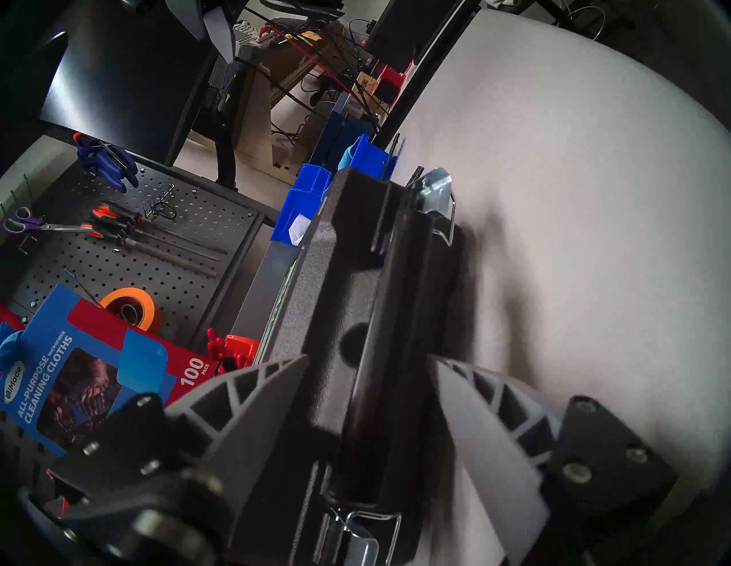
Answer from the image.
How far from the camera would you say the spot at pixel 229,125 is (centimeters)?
58.7 cm
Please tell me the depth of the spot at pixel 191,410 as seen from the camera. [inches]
2.7 in
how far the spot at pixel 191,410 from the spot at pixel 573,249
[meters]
0.173 m
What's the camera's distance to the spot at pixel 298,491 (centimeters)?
11.7 cm
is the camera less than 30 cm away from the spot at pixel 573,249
Yes
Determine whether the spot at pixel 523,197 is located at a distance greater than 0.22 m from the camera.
No
